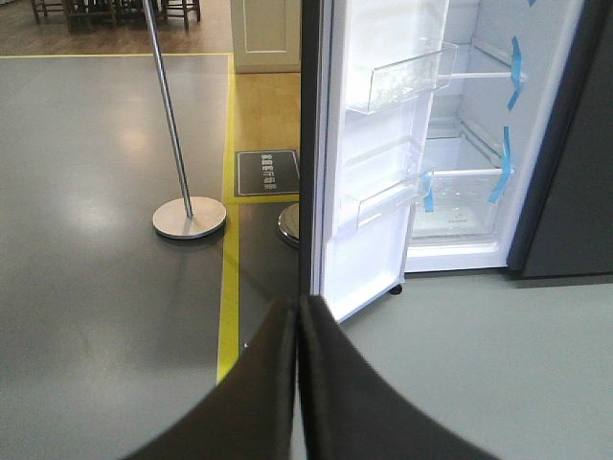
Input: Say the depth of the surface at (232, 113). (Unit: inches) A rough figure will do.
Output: 111 inches
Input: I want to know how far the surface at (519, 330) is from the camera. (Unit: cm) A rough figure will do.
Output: 132 centimeters
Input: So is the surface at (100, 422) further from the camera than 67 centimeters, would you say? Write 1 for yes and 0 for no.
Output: 1
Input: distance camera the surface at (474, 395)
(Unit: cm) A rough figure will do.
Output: 115 centimeters
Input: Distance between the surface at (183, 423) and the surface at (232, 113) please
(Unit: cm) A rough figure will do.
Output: 283 centimeters
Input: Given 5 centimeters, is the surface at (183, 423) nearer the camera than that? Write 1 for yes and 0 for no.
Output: 0
